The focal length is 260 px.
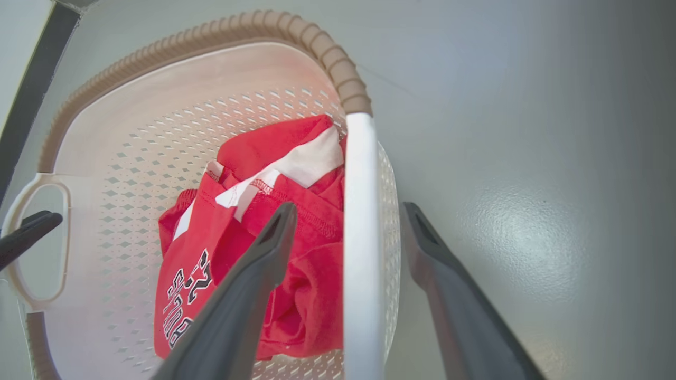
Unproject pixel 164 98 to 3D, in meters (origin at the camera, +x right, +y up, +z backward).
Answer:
(-0.119, 0.063, -0.174)

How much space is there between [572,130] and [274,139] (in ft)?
0.70

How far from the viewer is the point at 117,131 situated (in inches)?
7.65

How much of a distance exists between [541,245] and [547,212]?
23 mm

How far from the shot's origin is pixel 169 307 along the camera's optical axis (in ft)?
0.58

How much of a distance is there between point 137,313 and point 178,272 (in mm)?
96

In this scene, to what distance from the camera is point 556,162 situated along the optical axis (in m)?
0.18

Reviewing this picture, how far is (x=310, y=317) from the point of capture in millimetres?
133

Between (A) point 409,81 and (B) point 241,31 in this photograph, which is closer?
(B) point 241,31

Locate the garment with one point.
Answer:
(295, 226)

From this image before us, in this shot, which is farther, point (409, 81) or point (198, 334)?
point (409, 81)

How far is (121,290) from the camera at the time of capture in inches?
8.76

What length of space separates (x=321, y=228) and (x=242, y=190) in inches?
2.17

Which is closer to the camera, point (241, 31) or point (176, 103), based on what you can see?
point (241, 31)

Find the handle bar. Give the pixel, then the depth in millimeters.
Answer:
[362, 237], 77 millimeters

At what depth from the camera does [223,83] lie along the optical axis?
0.16m

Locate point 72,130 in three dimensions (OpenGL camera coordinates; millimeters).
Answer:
(-191, 43, -176)

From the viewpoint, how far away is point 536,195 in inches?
7.06

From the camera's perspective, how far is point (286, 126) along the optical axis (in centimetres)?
19.0
